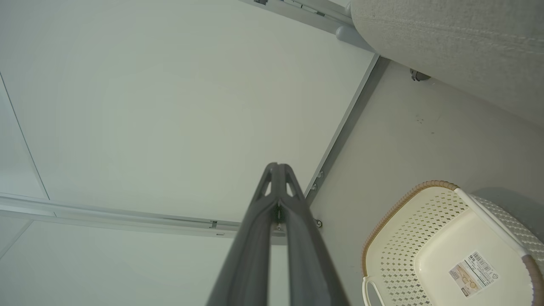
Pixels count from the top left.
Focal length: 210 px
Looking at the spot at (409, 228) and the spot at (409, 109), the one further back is the spot at (409, 109).
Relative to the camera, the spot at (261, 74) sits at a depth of 27.6 in.
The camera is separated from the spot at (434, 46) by 8.9 in.
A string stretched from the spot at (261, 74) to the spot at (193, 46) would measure 8.9 in.
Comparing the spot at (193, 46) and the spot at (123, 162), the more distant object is the spot at (123, 162).
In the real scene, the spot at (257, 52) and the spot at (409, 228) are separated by 24.9 in, point to point.
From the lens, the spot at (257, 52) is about 26.2 in away.
